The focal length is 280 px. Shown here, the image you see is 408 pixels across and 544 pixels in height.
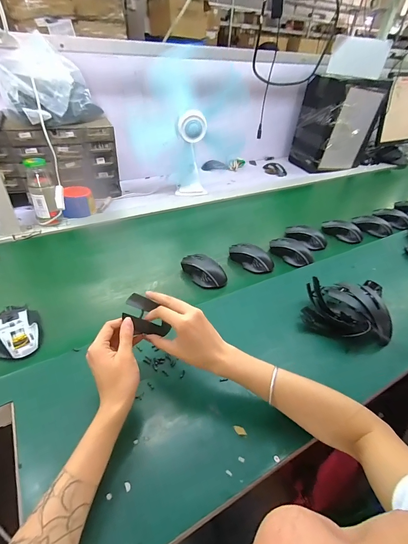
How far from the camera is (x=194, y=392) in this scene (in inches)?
17.57

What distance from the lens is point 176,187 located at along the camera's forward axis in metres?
1.003

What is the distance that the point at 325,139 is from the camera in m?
1.217

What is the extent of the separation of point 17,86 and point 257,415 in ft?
2.798

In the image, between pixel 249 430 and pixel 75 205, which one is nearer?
pixel 249 430

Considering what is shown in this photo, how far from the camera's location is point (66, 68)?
0.696m

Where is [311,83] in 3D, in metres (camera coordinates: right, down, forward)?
(0.459, -0.803, 1.213)

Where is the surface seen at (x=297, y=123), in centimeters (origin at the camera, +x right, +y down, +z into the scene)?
(43.1, -68.3, 131.1)

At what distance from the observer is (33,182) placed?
2.322 feet

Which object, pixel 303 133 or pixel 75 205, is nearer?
pixel 75 205

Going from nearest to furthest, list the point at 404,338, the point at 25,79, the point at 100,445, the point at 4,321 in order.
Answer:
the point at 100,445
the point at 4,321
the point at 404,338
the point at 25,79

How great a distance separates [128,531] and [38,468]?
0.140 meters

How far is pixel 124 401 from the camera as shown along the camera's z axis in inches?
13.95

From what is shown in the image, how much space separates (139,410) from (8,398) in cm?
19.3

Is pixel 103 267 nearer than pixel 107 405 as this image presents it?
No

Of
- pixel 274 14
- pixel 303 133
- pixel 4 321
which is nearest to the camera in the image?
pixel 4 321

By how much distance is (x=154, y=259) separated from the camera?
97.4 cm

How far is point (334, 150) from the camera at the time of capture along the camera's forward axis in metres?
1.339

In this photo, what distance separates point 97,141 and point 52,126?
0.372 ft

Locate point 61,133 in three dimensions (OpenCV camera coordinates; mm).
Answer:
(-376, -367, 752)

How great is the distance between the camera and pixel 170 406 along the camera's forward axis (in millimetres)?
430

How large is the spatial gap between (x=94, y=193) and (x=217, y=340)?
69.2 centimetres

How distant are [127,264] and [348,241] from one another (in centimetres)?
68.7
